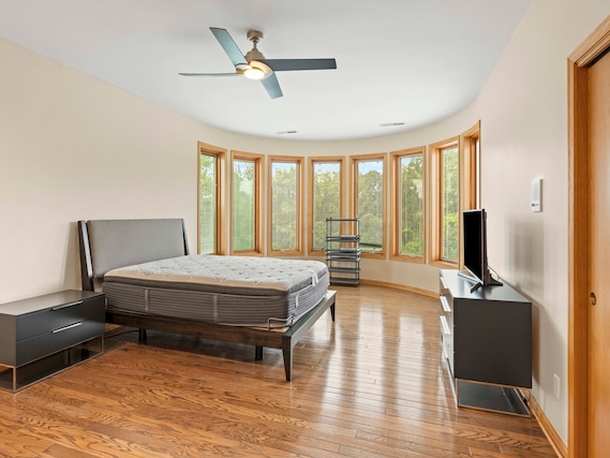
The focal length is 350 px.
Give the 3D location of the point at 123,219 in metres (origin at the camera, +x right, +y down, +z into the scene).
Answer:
(-2.11, -0.11, 3.96)

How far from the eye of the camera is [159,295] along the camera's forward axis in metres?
3.13

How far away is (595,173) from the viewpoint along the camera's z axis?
1.69 meters

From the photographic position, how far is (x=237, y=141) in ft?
19.9

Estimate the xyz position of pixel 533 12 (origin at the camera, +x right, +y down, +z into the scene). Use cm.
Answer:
(153, -146, 238)

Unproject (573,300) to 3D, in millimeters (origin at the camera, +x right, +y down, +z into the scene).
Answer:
(1334, 358, 1771)

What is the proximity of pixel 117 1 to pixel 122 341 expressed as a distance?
9.86 feet

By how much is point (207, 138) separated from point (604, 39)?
4901mm

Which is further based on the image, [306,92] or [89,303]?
[306,92]

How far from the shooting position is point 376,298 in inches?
213

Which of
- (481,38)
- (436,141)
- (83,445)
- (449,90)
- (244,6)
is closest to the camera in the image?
(83,445)

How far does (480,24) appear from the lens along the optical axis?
2.66m

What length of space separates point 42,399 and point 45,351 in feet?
1.33

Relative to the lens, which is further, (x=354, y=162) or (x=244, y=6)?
(x=354, y=162)

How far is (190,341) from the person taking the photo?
3514mm

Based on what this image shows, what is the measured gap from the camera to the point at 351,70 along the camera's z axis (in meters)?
3.44

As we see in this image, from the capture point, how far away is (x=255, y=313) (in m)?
2.84

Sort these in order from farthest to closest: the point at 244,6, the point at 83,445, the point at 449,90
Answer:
the point at 449,90, the point at 244,6, the point at 83,445

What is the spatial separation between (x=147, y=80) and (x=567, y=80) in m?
3.65

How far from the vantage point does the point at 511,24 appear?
2.67m

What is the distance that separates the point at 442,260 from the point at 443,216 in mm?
701

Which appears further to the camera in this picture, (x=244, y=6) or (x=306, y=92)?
(x=306, y=92)

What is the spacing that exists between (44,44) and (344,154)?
4.78m
